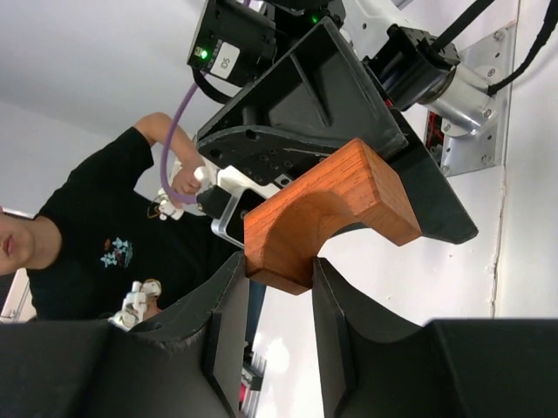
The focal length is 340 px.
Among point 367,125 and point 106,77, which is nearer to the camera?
point 367,125

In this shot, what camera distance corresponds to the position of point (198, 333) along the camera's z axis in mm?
66

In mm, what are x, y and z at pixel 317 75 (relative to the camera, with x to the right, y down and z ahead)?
(17, -71, 176)

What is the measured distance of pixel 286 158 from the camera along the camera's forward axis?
215mm

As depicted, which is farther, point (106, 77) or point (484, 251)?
point (106, 77)

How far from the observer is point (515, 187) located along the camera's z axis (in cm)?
38.2

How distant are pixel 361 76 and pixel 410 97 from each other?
28.3 cm

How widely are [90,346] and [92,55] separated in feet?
5.999

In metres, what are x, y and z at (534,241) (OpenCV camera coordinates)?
(0.255, 0.029, 0.348)

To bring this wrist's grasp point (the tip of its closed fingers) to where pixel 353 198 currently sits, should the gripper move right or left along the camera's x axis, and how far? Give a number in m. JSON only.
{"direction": "right", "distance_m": 0.025}

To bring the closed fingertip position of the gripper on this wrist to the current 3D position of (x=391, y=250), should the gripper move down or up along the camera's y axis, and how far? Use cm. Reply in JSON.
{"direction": "down", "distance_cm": 3.5}

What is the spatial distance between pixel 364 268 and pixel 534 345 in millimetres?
553

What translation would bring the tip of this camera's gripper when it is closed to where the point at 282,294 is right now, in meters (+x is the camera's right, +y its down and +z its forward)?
(-0.005, 0.170, 0.656)

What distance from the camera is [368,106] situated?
0.473ft

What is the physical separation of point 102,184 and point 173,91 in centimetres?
81.0

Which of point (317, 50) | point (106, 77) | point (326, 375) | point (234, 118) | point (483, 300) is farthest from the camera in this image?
point (106, 77)

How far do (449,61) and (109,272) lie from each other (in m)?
0.924

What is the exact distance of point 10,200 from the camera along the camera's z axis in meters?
2.089

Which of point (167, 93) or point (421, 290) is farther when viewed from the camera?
point (167, 93)

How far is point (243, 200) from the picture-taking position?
26.2 cm

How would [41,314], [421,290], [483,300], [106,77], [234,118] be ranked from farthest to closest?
[106,77] > [41,314] > [421,290] > [483,300] > [234,118]

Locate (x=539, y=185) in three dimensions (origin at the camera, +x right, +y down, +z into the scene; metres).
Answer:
(0.269, -0.029, 0.359)

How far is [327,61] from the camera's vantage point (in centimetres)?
17.4

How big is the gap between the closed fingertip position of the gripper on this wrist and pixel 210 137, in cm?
8.8

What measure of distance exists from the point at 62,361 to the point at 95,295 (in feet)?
3.311

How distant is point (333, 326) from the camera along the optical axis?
0.089 m

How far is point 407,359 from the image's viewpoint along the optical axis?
4.5cm
